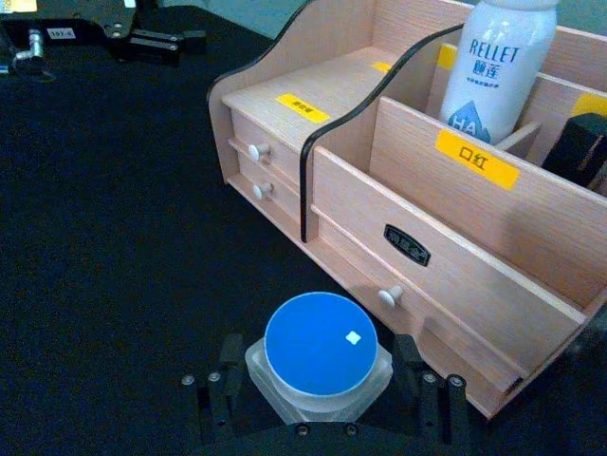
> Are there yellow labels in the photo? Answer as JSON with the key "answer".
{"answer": "yes"}
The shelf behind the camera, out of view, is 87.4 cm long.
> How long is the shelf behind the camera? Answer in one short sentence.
The shelf behind the camera is 87.4 cm long.
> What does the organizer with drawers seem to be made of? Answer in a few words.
Light-colored wood
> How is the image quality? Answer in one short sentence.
The image is somewhat grainy, especially in the dark areas.
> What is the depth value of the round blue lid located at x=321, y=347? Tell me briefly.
Somewhere near 17.4 cm.
